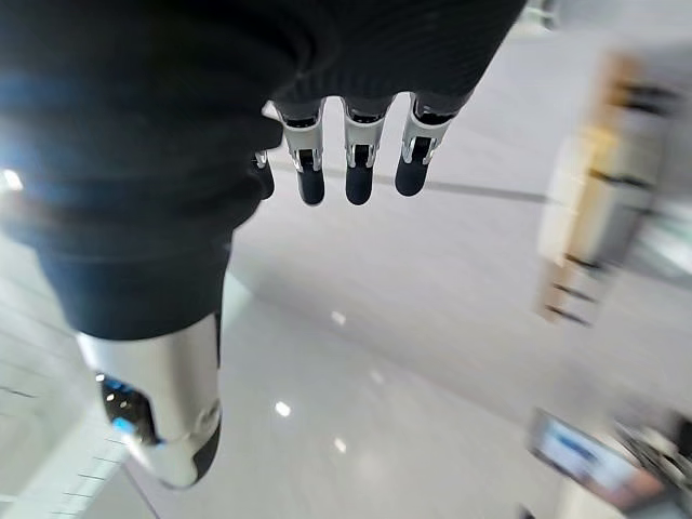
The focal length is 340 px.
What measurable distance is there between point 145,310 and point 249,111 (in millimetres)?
70

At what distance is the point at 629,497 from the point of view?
682mm

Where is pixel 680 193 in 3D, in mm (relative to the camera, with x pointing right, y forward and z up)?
(379, 361, 89)

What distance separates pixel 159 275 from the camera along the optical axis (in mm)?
96

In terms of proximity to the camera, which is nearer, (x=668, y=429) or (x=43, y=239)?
(x=43, y=239)

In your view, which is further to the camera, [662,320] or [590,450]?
[590,450]

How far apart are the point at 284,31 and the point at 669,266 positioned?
572 mm

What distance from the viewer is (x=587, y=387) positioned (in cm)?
73.1

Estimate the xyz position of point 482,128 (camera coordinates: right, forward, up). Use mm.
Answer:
(204, 452, 195)

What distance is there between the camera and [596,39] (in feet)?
1.031

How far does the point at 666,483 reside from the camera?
1.897 ft

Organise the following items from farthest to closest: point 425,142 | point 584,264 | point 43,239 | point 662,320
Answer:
point 662,320
point 584,264
point 425,142
point 43,239

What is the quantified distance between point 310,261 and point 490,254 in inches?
26.96

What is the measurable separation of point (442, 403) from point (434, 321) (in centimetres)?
62.0

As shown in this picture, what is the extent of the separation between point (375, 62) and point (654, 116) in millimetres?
352

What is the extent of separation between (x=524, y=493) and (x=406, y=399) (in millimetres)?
507

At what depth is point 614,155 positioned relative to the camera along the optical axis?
0.982 feet

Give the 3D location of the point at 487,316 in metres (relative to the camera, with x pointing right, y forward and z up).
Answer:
(0.362, 0.779, -0.094)

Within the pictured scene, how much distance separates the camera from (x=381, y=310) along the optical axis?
1.170m

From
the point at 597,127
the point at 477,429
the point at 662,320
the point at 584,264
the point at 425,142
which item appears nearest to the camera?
the point at 425,142

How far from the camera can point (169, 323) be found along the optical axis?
0.109 meters

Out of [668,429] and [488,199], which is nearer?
[488,199]

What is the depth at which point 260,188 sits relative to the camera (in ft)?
0.267
